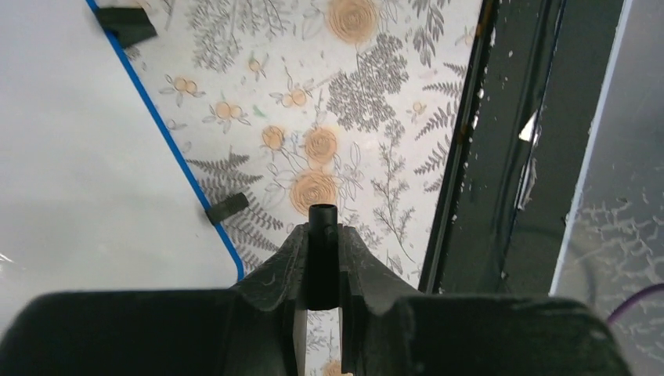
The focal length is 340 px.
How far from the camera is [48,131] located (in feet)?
0.609

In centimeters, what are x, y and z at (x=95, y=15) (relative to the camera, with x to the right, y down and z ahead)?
(-15.2, -11.3, 21.3)

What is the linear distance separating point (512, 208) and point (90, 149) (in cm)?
34.0

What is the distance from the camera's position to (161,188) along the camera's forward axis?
0.228 metres

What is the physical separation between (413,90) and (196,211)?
7.92 inches

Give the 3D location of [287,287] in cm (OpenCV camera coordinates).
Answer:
(-1.0, 2.2, 7.7)

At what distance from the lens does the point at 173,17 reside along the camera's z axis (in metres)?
0.251

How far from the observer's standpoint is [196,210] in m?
0.244

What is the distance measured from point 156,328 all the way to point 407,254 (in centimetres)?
29.6

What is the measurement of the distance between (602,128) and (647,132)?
0.053 metres

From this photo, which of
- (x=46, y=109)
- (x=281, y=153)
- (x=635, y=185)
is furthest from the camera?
(x=635, y=185)

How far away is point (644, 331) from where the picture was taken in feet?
1.212

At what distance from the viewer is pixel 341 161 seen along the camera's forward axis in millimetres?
288

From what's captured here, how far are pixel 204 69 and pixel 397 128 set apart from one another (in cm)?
16.3

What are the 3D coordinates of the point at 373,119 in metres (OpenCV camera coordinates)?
(0.034, -0.061, 0.287)

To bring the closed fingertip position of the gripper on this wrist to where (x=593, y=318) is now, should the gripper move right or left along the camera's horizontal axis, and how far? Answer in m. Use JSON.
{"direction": "right", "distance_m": 0.028}

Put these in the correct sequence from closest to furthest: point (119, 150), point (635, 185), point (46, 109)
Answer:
point (46, 109) < point (119, 150) < point (635, 185)

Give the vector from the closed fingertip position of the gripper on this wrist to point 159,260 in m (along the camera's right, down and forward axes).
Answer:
(-0.110, 0.026, 0.067)

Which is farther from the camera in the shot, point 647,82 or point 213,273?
point 647,82

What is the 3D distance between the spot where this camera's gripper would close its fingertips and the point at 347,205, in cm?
14.7

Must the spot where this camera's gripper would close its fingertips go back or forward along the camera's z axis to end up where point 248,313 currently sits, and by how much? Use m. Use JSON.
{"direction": "back", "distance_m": 0.107}

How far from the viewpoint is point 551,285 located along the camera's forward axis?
0.338 meters

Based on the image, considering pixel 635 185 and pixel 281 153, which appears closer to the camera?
pixel 281 153

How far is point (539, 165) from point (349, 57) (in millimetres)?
205

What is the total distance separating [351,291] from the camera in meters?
0.075

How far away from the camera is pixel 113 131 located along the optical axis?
212 mm

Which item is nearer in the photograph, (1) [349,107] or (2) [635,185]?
(1) [349,107]
